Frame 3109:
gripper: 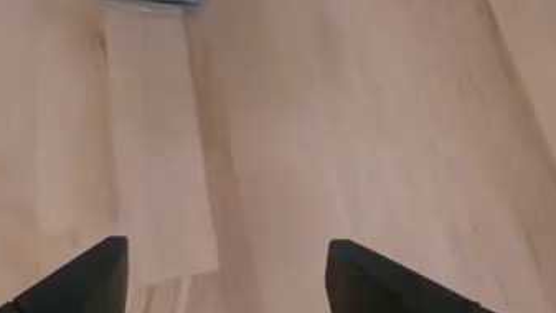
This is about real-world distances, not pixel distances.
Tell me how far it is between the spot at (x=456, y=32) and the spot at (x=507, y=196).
My estimate is 77 mm.
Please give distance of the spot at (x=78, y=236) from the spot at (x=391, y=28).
Somewhere around 179 mm.
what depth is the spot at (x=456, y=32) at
The camera is 253 mm from the spot at (x=456, y=32).
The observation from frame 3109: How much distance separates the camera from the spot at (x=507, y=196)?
Estimated at 225 mm.
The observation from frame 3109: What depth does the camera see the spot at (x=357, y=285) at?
The depth is 94 mm.
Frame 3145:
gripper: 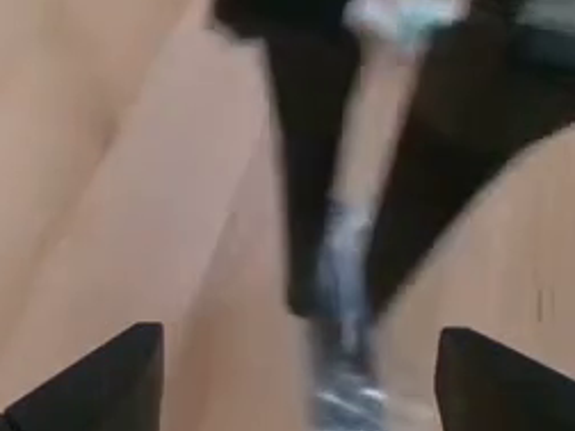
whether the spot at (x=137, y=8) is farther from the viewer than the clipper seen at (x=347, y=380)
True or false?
true
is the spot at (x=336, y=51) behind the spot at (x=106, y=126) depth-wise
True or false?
false
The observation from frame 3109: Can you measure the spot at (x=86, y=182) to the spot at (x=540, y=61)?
My estimate is 211 mm.
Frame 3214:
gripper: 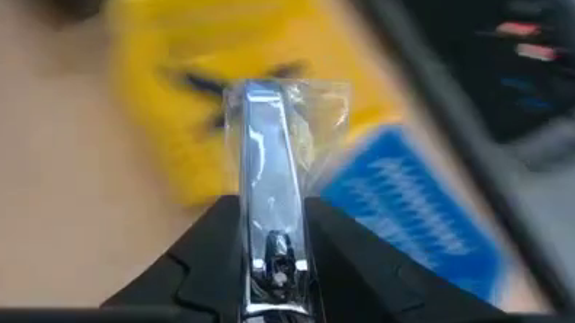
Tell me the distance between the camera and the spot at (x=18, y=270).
Around 190 mm.
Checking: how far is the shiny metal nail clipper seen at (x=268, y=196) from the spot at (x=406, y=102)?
About 352 mm.
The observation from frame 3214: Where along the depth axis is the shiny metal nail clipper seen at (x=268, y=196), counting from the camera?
Estimated at 104 mm.
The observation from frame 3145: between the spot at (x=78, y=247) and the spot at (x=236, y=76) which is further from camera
The spot at (x=236, y=76) sits farther back.
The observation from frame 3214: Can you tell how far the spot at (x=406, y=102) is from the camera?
About 433 mm from the camera.
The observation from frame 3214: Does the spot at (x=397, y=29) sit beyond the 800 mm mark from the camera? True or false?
false
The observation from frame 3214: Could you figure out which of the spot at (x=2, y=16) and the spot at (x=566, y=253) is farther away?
The more distant is the spot at (x=566, y=253).
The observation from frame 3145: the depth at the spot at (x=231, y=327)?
The camera is 223 mm from the spot at (x=231, y=327).
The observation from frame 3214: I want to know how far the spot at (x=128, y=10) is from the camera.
Close to 214 mm.
